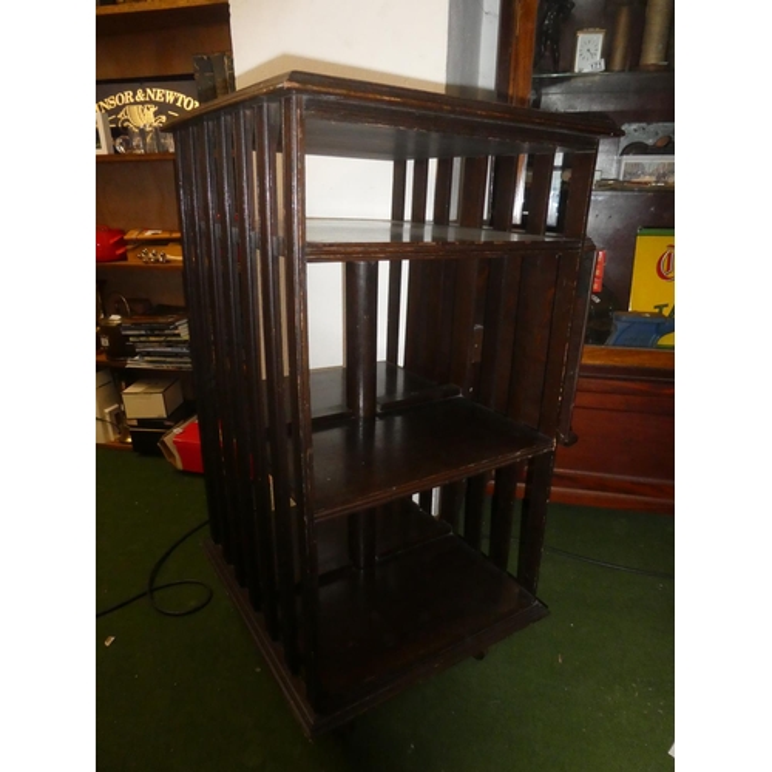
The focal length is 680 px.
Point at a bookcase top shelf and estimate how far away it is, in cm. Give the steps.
Location: (413, 119)
Opposite edges: (172, 122), (616, 135)
Apparent size = √((616 - 172)² + (135 - 122)²) = 444 px
Actual size ≈ 55.7 cm
Depth = focal length × actual size / apparent size = 680 × 55.7 / 444 = 85.3 cm
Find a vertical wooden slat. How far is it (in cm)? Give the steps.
Location: (301, 377)
Opposite edges: (292, 99), (311, 697)
Apparent size = √((311 - 292)² + (697 - 99)²) = 598 px
Actual size ≈ 72.3 cm
Depth = focal length × actual size / apparent size = 680 × 72.3 / 598 = 82.2 cm
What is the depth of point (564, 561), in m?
1.46
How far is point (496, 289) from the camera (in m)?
1.11
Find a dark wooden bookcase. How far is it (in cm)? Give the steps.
Location: (392, 425)
Opposite edges: (365, 707), (392, 91)
Apparent size = √((392 - 365)² + (707 - 91)²) = 617 px
Actual size ≈ 95.4 cm
Depth = focal length × actual size / apparent size = 680 × 95.4 / 617 = 105.1 cm
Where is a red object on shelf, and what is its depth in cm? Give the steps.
Location: (184, 446)
Opposite edges: (179, 423), (187, 471)
Apparent size = √((187 - 179)² + (471 - 423)²) = 49 px
Actual size ≈ 12.3 cm
Depth = focal length × actual size / apparent size = 680 × 12.3 / 49 = 170.7 cm
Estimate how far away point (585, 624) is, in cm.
128.8
